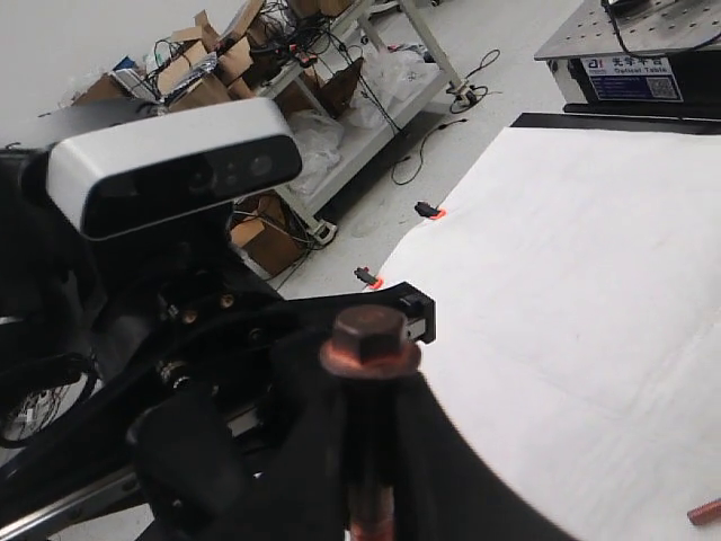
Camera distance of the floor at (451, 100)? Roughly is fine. 2.7m
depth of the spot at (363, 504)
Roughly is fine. 0.1m
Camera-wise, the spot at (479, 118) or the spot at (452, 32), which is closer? the spot at (479, 118)
